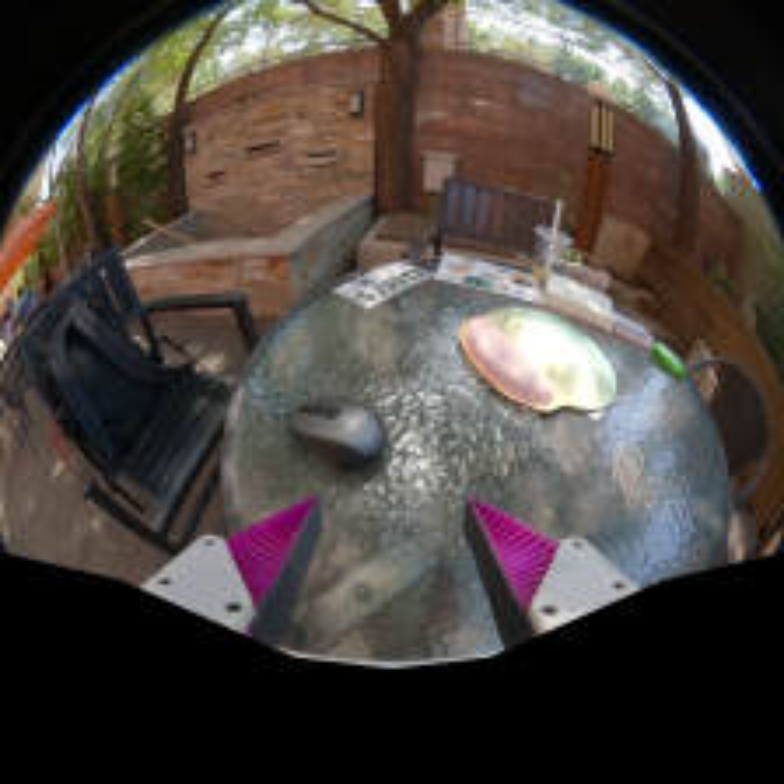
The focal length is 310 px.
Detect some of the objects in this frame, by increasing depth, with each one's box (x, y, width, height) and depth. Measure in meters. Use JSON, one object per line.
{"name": "black computer mouse", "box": [290, 396, 98, 76], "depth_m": 0.247}
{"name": "iridescent mouse pad", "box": [458, 308, 158, 102], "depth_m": 0.374}
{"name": "white box", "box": [542, 273, 74, 59], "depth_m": 0.481}
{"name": "black outdoor chair", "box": [402, 178, 154, 81], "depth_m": 1.080}

